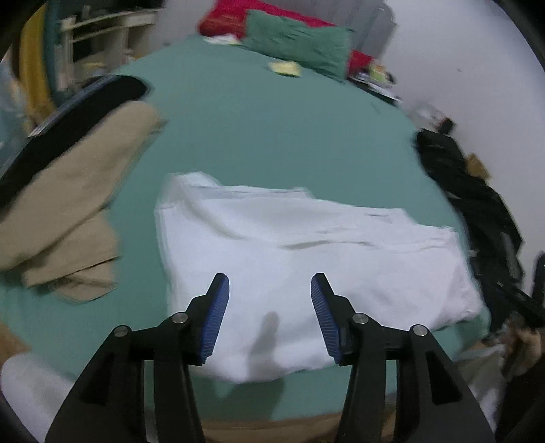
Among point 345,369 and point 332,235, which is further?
point 332,235

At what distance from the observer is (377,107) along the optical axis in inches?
31.74

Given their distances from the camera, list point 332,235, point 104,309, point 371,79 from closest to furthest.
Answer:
point 104,309, point 332,235, point 371,79

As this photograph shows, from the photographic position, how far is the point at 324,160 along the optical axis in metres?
0.364

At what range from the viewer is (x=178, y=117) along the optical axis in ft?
1.059

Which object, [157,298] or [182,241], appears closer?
[157,298]

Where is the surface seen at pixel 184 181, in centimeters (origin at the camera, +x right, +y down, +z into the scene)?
(-9.5, -4.6, 21.7)

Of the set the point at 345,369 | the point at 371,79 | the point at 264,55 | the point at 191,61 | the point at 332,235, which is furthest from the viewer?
the point at 371,79

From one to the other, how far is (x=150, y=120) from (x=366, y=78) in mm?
1335

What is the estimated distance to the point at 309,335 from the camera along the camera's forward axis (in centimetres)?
17.5

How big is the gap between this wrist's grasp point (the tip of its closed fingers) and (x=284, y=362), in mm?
94

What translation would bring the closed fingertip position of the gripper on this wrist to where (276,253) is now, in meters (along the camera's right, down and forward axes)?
(0.007, -0.003, 0.089)

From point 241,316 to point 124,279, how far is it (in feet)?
0.397

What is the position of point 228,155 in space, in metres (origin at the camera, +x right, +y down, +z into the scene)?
(-0.062, -0.101, 0.299)

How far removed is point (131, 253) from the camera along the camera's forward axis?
0.182 metres

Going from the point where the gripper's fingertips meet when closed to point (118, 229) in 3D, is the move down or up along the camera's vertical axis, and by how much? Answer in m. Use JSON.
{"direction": "up", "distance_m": 0.028}

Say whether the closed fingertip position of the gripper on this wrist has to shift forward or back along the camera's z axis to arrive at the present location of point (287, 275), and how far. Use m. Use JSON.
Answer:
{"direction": "forward", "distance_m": 0.077}

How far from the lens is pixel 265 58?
30.60 inches

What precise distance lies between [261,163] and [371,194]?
8.21 inches

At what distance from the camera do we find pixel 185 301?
0.165 meters

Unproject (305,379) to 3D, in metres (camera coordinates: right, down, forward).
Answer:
(0.034, 0.153, 0.162)

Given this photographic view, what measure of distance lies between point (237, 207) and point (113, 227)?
0.480 feet

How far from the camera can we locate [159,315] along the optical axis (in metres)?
0.160

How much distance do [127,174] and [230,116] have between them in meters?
0.228

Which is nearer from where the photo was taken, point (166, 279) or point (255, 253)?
point (166, 279)

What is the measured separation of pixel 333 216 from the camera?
10.30 inches

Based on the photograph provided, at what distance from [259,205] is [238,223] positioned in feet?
0.111
